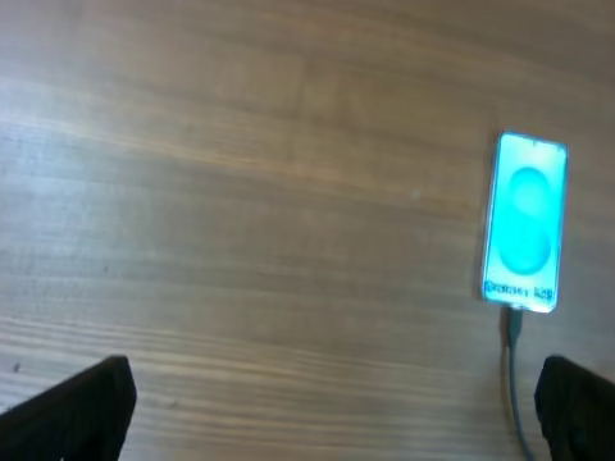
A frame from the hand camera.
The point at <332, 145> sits 32.8 cm from the camera.
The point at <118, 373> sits 9.1 cm from the camera.
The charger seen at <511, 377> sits 33.6 cm from the camera.
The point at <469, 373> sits 33.1 cm from the camera.
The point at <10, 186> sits 29.1 cm from the camera.
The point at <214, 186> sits 31.1 cm from the camera.
